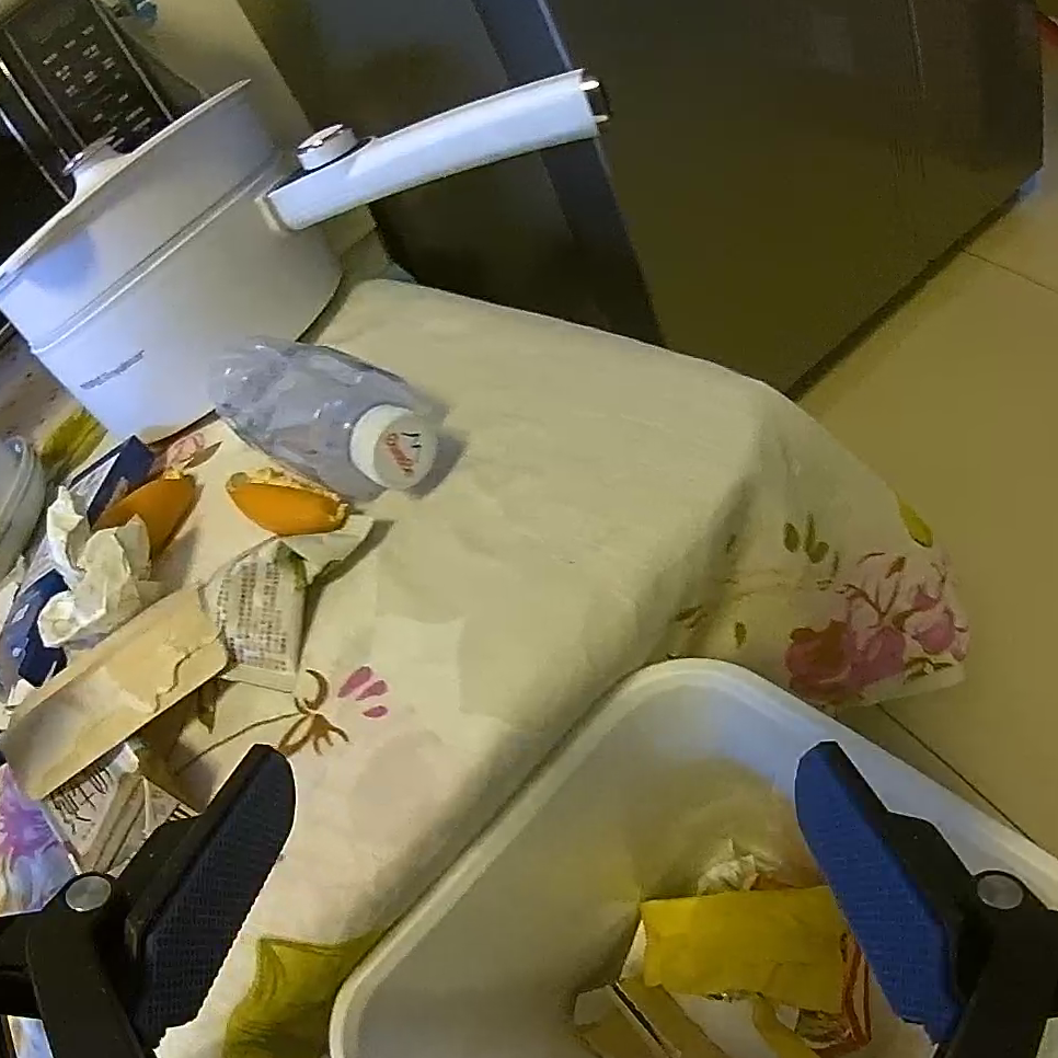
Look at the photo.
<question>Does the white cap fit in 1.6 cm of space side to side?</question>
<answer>No.</answer>
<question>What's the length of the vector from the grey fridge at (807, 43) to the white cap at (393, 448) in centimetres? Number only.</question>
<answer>45.9</answer>
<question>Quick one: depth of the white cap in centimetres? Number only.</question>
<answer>25.4</answer>
